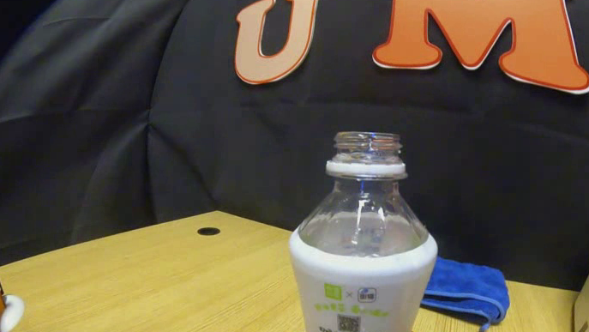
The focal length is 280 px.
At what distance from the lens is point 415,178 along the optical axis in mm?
383

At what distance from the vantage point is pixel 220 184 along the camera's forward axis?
0.686 meters

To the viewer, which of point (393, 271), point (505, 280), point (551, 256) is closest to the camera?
point (393, 271)

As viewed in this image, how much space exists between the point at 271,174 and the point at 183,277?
0.301m

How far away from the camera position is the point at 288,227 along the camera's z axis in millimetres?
571

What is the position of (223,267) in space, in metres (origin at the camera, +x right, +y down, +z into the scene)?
(-0.120, 0.174, 0.398)

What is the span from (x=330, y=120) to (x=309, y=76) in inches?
4.28

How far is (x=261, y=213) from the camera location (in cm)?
61.4

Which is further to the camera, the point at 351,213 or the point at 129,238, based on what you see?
the point at 129,238

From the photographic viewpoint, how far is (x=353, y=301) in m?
0.073

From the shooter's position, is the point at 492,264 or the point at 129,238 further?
the point at 129,238

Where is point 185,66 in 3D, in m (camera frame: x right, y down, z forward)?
(-0.305, -0.317, 0.659)

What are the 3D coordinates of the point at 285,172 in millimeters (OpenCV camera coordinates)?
(-17, 15, 551)

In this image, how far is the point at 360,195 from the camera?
9.0 centimetres

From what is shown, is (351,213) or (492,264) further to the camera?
(492,264)

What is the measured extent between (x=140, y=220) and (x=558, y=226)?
3.421 feet

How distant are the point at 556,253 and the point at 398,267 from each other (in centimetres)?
39.7

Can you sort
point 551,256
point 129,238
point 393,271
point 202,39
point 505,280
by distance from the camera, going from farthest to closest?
point 202,39 → point 129,238 → point 505,280 → point 551,256 → point 393,271

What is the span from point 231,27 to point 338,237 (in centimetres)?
71.4

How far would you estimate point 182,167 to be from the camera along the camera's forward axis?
2.363ft

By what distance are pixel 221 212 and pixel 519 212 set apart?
2.217 ft

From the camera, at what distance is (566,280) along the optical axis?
226 millimetres

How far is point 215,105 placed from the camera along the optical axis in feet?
2.134
